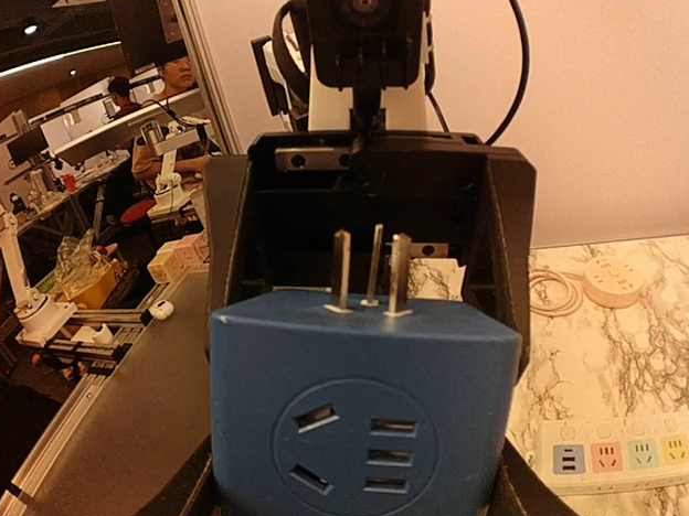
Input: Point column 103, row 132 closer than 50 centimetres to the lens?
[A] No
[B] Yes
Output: A
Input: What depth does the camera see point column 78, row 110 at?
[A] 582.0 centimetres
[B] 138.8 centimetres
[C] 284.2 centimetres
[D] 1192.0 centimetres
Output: C
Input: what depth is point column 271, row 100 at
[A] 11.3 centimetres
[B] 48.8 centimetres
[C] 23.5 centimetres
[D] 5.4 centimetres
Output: B
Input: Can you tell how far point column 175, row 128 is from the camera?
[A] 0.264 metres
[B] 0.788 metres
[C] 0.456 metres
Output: B
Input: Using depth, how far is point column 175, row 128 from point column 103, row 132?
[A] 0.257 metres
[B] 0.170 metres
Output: B
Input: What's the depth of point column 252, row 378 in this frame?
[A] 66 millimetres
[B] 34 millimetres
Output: A
